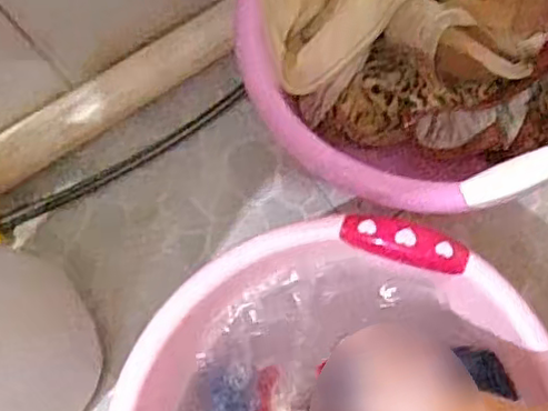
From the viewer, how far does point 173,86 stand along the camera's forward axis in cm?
73.5

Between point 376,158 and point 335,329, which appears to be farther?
point 376,158

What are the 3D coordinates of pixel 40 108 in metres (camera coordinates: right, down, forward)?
(-0.220, -0.095, 0.699)

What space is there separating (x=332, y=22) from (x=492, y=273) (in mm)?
275

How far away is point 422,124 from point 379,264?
5.72 inches

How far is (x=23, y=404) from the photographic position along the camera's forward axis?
615 millimetres

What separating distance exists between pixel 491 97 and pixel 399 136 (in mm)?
95

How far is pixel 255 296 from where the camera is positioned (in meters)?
0.577

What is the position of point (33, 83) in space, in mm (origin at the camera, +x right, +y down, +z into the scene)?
(-223, -117, 685)

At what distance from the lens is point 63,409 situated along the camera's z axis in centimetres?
64.3

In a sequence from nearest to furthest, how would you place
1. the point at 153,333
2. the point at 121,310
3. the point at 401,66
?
the point at 153,333 < the point at 401,66 < the point at 121,310

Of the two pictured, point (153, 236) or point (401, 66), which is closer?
point (401, 66)

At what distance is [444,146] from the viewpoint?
2.073 feet

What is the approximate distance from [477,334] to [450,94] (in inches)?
8.69

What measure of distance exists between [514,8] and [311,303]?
328 millimetres

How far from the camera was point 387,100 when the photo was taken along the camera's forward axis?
0.629 meters

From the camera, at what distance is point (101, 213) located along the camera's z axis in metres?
0.723

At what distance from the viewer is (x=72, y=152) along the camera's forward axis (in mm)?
729

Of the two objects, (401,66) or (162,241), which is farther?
(162,241)

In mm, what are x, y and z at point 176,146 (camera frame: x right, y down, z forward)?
(-101, -64, 747)

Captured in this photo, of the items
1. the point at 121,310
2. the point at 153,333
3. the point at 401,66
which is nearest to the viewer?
the point at 153,333

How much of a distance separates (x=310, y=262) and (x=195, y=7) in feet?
1.000

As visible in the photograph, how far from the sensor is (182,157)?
0.740 m
